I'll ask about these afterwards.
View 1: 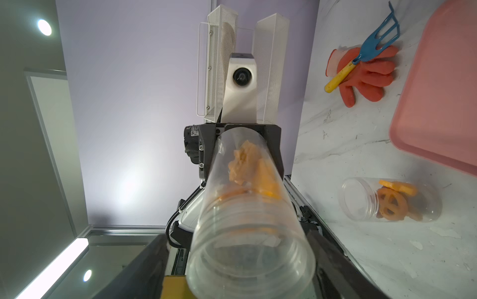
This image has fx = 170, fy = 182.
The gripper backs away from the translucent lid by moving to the left.
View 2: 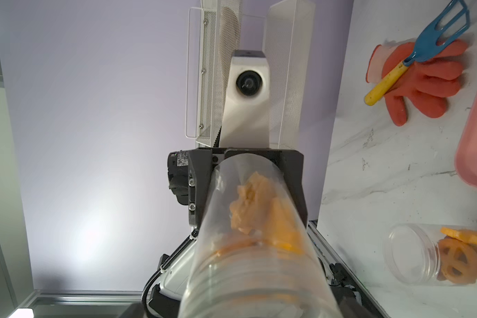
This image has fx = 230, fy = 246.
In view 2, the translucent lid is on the right.
